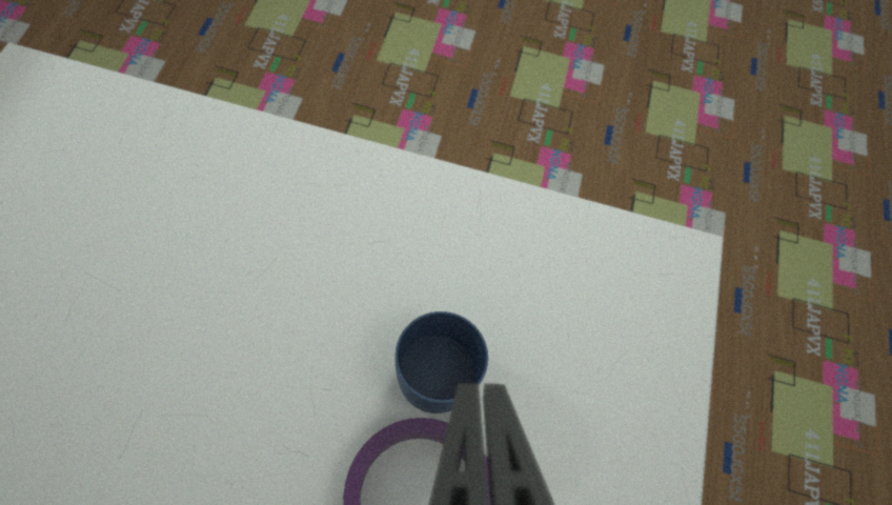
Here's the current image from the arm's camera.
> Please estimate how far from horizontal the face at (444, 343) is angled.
1°.
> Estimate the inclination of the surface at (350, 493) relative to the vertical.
90°.
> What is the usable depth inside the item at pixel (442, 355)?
4 cm.
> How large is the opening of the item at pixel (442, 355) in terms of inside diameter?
6 cm.
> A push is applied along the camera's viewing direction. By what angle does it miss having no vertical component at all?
65°.
